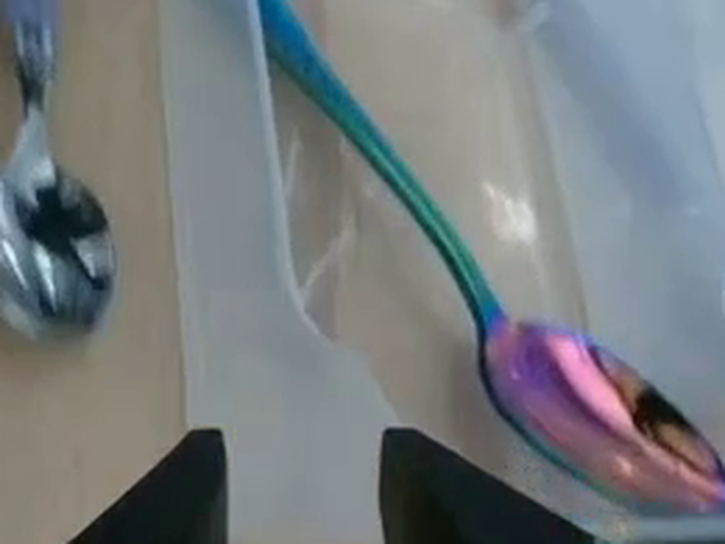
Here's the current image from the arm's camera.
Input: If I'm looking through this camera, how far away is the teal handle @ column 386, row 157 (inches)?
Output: 9.9 in
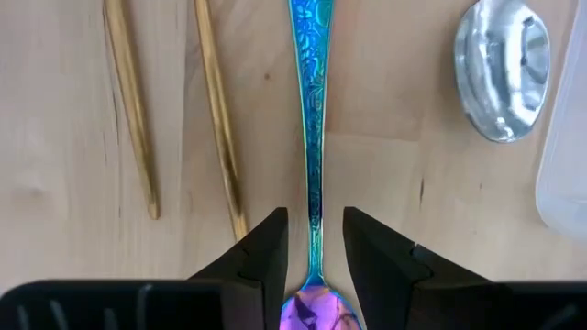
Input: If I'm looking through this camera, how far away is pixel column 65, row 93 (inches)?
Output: 4.3 in
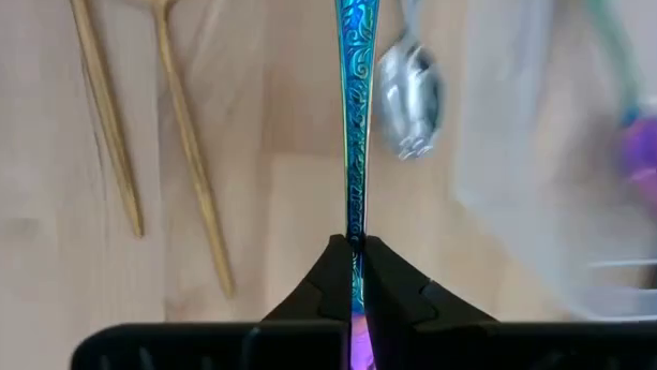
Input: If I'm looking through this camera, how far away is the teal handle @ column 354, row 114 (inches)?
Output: 3.6 in
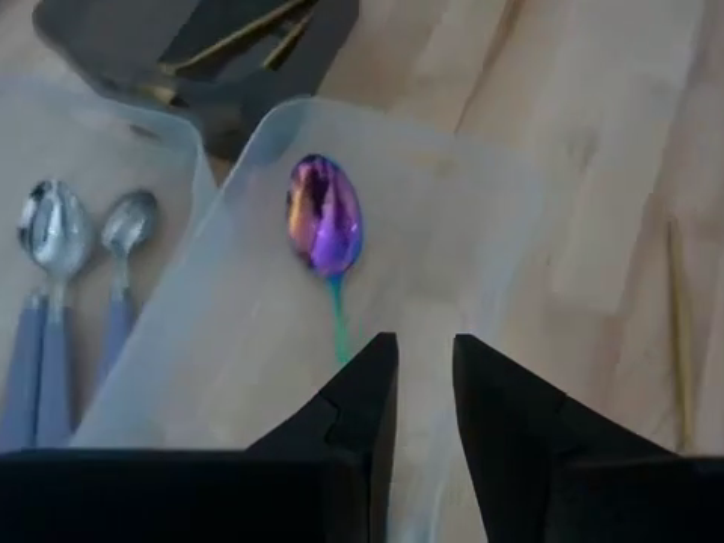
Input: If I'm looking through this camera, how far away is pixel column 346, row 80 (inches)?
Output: 13.9 in
